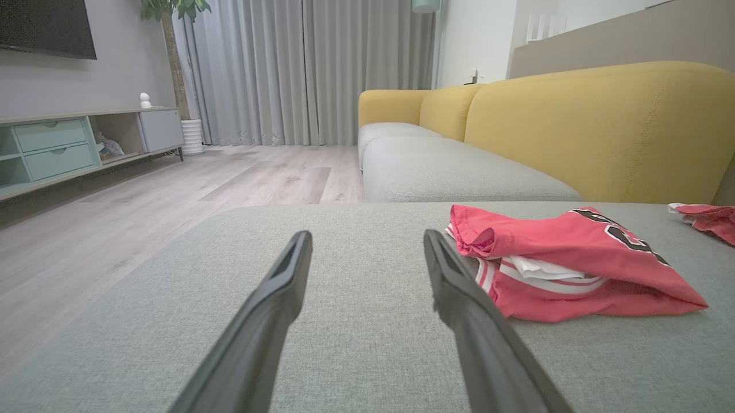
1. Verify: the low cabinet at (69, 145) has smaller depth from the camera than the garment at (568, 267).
nope
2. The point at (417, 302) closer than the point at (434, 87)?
yep
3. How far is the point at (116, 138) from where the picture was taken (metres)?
2.14
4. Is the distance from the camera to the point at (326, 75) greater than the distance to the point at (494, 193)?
yep
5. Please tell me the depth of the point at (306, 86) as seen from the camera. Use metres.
3.49
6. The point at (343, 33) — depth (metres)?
3.29
